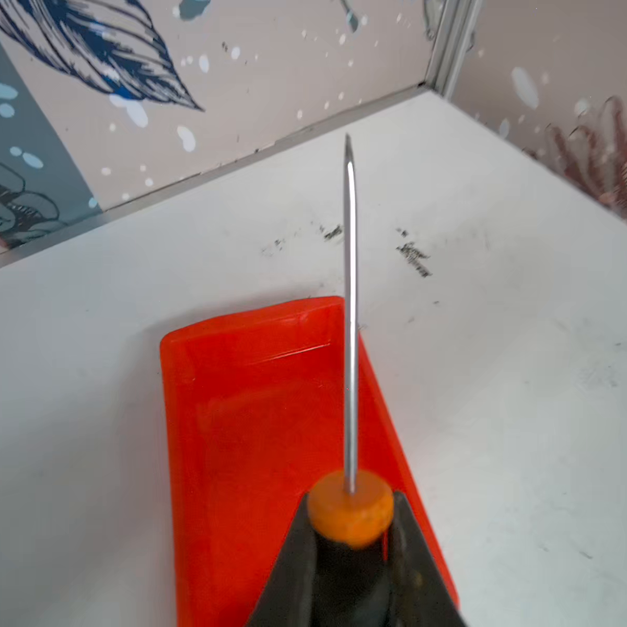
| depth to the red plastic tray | 0.277 meters. |
